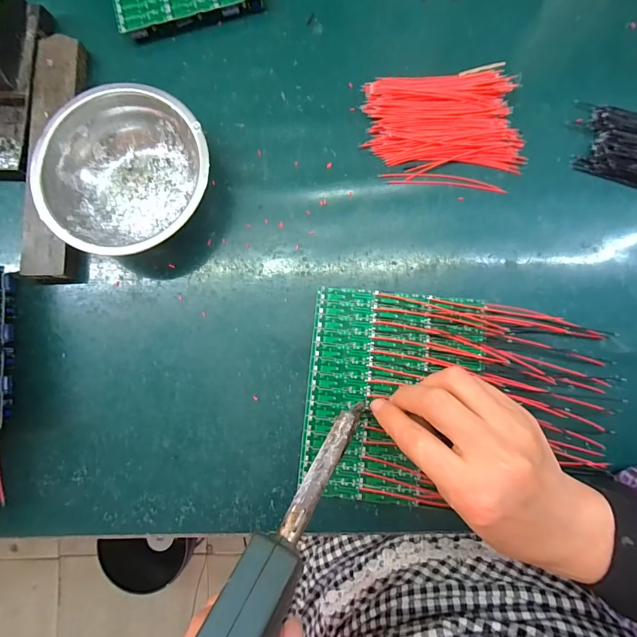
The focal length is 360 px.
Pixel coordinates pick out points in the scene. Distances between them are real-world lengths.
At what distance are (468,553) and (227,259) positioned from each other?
0.313 meters

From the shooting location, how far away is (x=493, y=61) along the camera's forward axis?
0.304 m

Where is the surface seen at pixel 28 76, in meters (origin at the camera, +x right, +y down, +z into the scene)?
(-0.240, -0.200, 0.302)

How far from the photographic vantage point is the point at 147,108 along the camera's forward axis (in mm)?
283

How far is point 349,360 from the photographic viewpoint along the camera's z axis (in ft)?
0.889

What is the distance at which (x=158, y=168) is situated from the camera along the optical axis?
0.999 feet

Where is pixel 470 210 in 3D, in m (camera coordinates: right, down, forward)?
(0.121, -0.087, 0.292)

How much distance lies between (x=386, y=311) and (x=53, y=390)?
270mm

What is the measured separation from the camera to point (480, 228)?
0.952 feet

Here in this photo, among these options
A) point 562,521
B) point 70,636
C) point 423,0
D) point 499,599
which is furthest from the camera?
point 70,636

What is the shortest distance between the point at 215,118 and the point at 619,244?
341mm

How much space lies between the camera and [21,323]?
297mm

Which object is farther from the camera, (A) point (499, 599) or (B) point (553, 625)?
(A) point (499, 599)

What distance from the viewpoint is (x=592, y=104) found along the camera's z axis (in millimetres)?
292

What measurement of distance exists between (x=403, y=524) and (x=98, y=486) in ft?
0.767

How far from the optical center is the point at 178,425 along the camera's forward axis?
0.285m

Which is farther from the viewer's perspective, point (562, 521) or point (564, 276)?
point (564, 276)

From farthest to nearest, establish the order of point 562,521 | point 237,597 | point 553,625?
point 553,625 → point 562,521 → point 237,597

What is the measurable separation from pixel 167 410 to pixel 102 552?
2.341 ft

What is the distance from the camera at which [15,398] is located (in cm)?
28.8

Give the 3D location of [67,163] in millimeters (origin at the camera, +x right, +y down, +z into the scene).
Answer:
(-196, -121, 284)

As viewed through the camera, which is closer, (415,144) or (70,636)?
(415,144)

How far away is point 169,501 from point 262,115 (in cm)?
31.9
